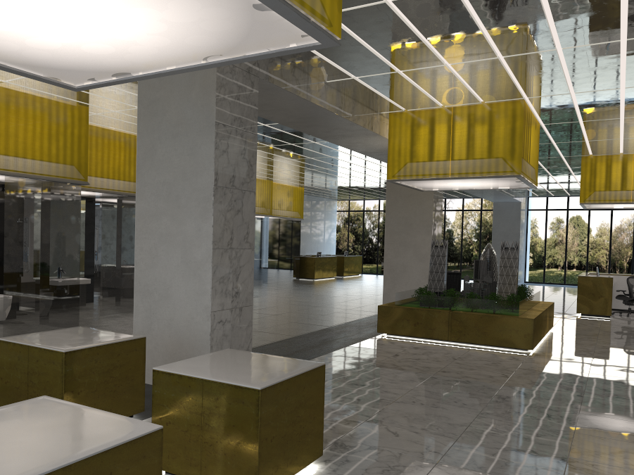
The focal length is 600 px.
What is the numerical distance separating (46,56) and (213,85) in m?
4.43

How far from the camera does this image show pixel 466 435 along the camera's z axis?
27.9 feet

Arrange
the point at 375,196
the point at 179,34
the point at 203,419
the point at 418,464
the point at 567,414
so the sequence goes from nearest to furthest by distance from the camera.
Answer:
the point at 179,34 < the point at 203,419 < the point at 418,464 < the point at 567,414 < the point at 375,196

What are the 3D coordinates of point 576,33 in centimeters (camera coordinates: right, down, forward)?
(396, -320, 1075)

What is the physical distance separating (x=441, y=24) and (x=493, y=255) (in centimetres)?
1117

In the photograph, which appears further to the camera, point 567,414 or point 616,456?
point 567,414

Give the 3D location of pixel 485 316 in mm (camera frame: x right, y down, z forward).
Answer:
(3978, 1938, 15896)

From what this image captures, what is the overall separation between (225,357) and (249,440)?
57.5 inches

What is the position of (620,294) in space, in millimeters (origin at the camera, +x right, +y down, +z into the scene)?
(11841, 2338, 27447)

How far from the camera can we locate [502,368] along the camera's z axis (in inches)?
531

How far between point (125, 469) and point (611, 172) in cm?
2418

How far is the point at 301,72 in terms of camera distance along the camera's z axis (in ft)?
40.2

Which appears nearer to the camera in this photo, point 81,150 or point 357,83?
point 357,83

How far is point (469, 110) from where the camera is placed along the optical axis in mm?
15790

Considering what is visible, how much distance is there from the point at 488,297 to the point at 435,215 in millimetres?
6060

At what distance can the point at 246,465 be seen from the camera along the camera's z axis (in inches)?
220

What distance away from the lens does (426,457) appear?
24.6 ft

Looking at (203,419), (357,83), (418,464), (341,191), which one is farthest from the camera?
(341,191)

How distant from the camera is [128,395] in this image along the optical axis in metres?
7.65

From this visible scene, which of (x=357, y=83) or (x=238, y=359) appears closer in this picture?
(x=238, y=359)

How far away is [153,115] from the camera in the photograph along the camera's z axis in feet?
32.5

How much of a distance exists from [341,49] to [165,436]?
7.62m

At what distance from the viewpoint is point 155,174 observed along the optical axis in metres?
9.86
